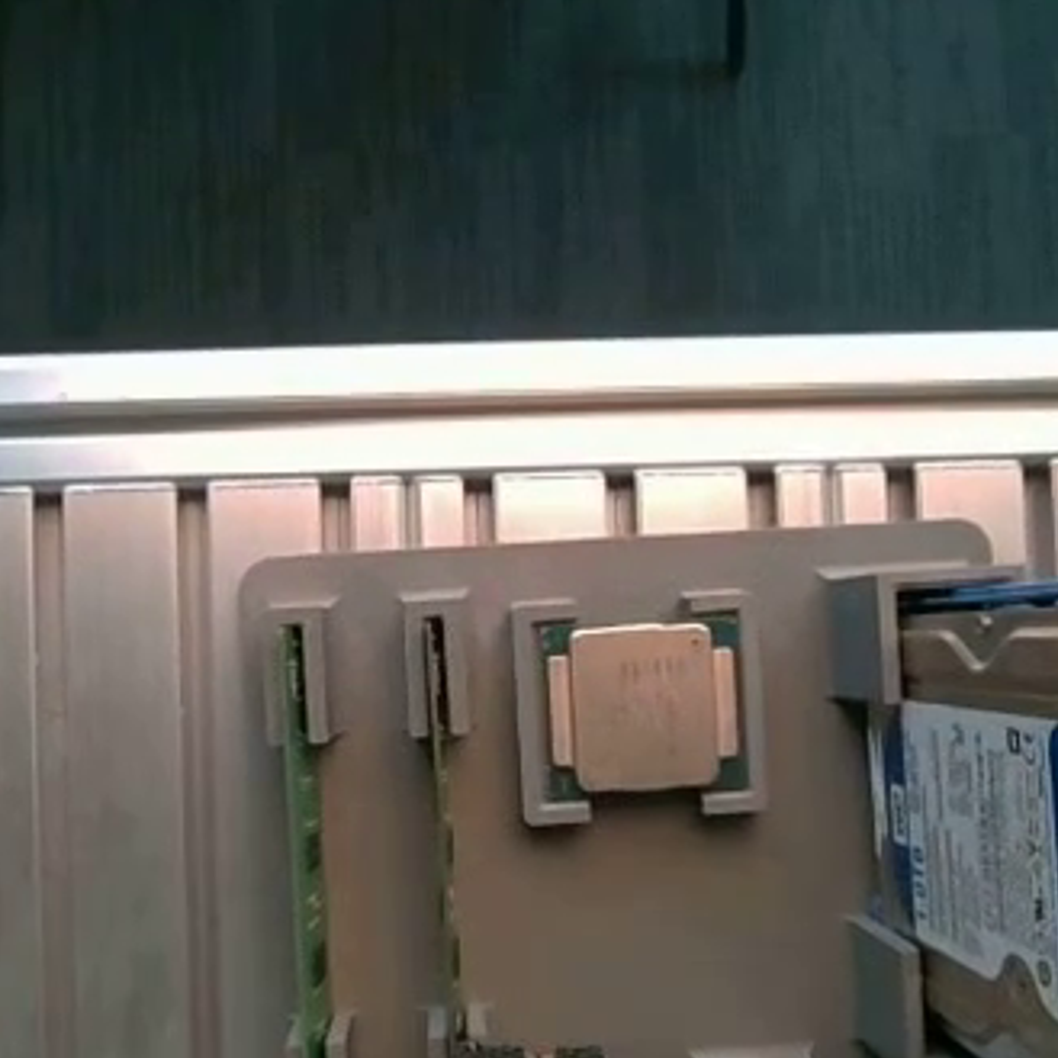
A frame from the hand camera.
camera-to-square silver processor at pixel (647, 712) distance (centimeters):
33.3
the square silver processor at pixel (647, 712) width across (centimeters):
4.7
